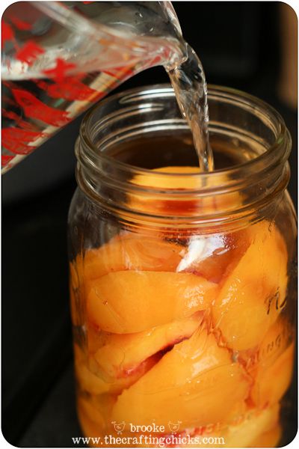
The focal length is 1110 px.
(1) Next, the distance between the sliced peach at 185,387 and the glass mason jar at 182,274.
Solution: ~49 millimeters
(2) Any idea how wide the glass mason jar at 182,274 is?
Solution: The glass mason jar at 182,274: about 93 millimeters.
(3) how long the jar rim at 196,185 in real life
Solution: Probably 86 millimeters.
